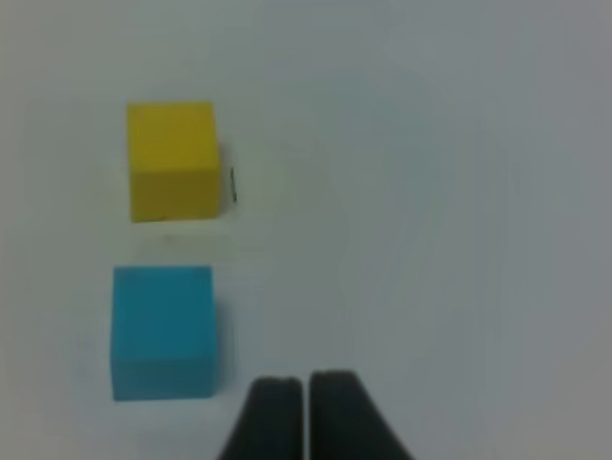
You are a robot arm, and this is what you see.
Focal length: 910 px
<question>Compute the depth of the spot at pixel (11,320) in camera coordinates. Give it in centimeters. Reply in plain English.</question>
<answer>The camera is separated from the spot at pixel (11,320) by 37.3 centimeters.</answer>
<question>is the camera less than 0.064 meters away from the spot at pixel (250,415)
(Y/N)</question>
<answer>N</answer>
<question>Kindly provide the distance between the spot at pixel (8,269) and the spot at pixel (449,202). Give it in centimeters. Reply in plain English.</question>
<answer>distance from the spot at pixel (8,269) to the spot at pixel (449,202) is roughly 20.5 centimeters</answer>
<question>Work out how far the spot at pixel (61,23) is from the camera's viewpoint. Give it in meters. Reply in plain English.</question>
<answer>The spot at pixel (61,23) has a depth from the camera of 0.478 meters.</answer>
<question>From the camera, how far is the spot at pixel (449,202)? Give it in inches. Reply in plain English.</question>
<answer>Looking through the camera, the spot at pixel (449,202) is about 17.2 inches away.</answer>
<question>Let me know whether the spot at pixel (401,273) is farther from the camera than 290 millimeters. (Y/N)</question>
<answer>Y</answer>
